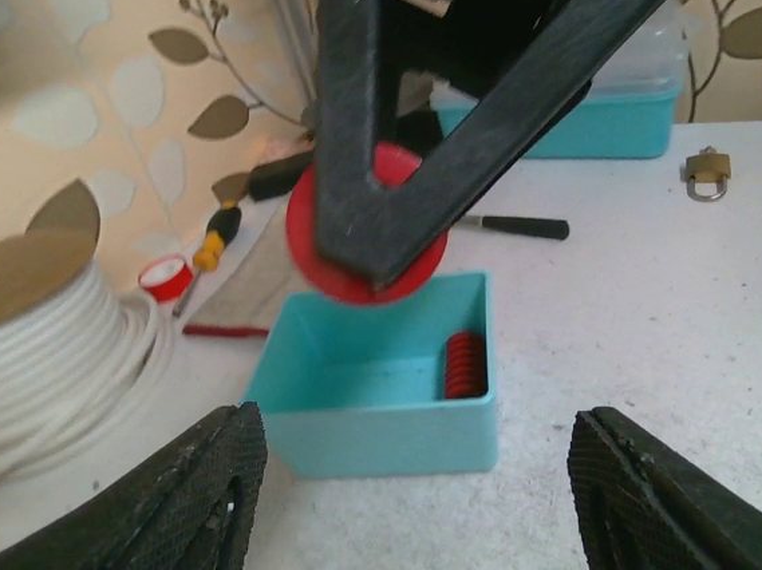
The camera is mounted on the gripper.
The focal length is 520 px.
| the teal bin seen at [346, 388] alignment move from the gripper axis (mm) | left 56 / down 180 |
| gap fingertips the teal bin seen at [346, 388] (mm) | 297 |
